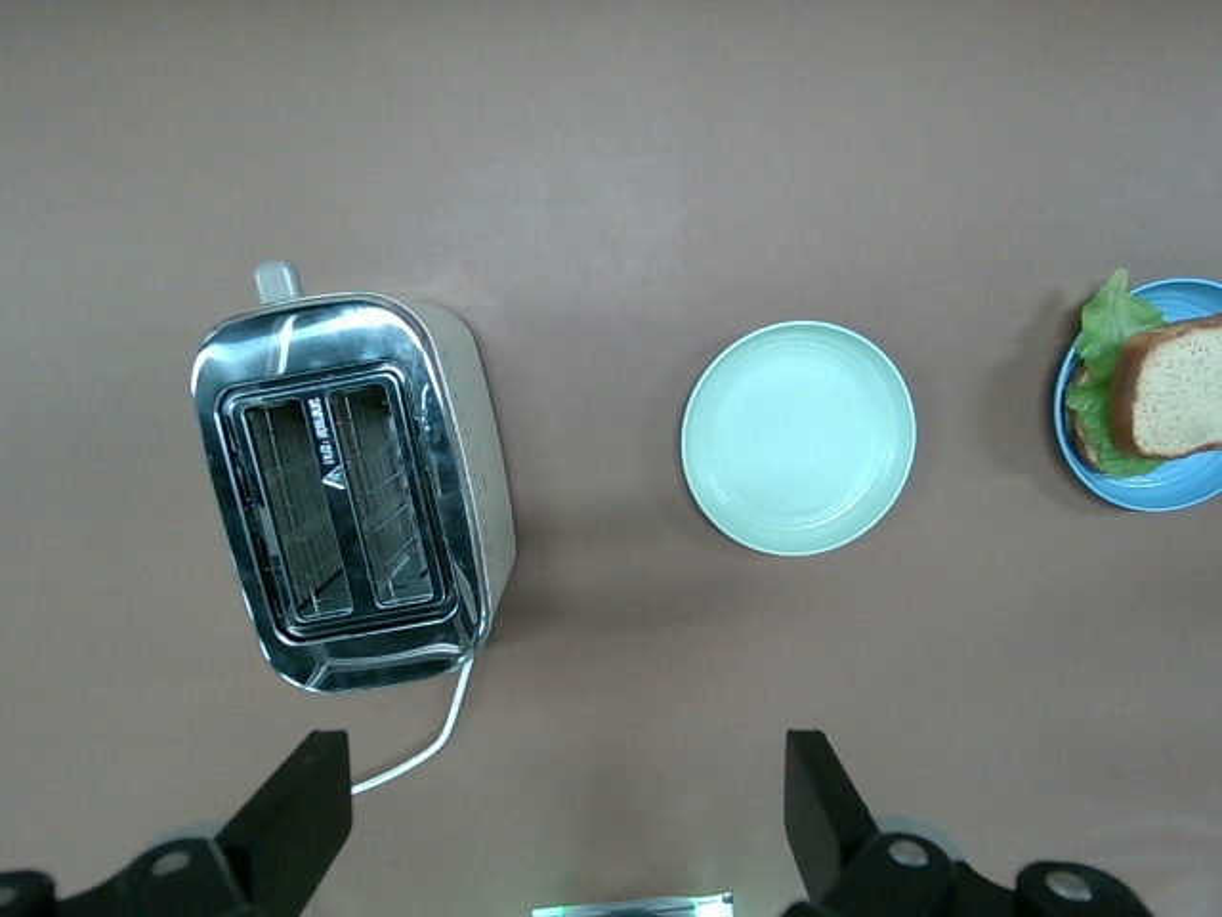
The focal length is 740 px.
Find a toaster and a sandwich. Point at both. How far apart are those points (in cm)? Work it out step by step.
Toaster: at (346, 405), depth ≈ 46.0 cm
Sandwich: at (1142, 396), depth ≈ 58.2 cm
Difference in the image plane ≈ 58.6 cm
Depth difference = 58.2 - 46.0 = 12.2 cm
Straight-line distance = √(difference in the image plane² + depth difference²) = √(58.6² + 12.2²) = 59.9 cm
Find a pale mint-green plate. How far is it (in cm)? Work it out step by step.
Position in the image: (799, 421)
Opposite edges: (682, 438), (915, 438)
Size in the image = 915 - 682 = 233 px
Actual size ≈ 19.8 cm
Distance from the camera = focal length × actual size / size in the image = 740 × 19.8 / 233 = 62.9 cm
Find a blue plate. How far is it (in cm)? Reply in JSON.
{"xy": [1186, 482], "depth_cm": 64.7}
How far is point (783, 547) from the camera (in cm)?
64.0
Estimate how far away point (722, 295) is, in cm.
61.7
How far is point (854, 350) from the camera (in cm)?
61.4
